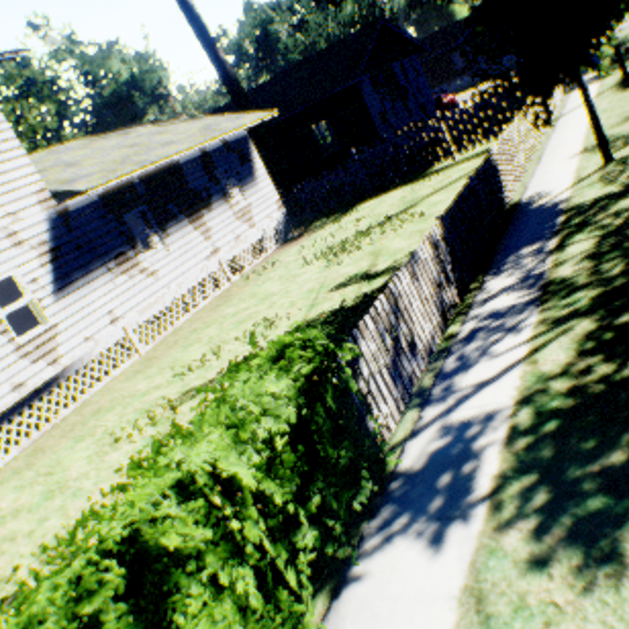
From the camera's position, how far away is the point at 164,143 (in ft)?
70.4

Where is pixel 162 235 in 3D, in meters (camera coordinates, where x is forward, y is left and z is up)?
(20.09, 4.57, 2.39)

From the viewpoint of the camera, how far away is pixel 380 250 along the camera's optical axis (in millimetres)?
16719

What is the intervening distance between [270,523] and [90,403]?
1182cm

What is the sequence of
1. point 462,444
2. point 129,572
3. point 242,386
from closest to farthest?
point 129,572
point 242,386
point 462,444

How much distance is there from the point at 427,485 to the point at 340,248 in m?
13.4

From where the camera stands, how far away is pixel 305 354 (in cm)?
619

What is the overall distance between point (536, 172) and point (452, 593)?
13.5m

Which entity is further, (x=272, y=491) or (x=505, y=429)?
(x=505, y=429)

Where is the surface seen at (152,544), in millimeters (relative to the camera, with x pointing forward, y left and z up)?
(4081, 991, -1418)

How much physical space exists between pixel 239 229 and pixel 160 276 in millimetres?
4655

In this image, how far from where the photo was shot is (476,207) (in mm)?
12671

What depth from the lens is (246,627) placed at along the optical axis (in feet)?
15.4

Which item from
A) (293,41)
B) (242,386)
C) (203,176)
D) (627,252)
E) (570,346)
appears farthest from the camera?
(293,41)

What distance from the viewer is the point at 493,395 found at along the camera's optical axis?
23.5 feet

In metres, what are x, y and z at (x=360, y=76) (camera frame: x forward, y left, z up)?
(30.12, -2.19, 10.99)

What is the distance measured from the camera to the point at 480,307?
9.68 metres

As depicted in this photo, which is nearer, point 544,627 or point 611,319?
point 544,627

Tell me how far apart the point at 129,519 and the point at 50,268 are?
13259 mm

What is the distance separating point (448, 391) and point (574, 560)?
3.33 metres

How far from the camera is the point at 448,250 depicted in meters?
10.6

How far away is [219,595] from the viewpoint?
462 centimetres
